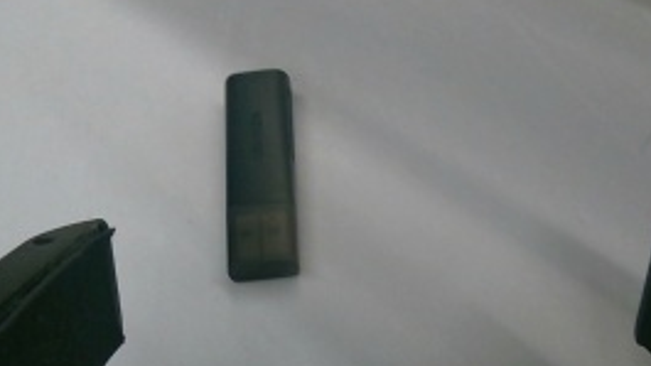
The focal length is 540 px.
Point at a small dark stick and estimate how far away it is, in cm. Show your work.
Pixel: (261, 170)
Edge pixels: (226, 176), (293, 174)
Apparent span = √((293 − 226)² + (176 − 174)²) = 67 px
Actual span ≈ 1.6 cm
Depth = focal length × actual span / apparent span = 540 × 1.6 / 67 = 12.9 cm
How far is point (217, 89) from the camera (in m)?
0.159
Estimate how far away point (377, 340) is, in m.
0.115
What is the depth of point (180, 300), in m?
0.122
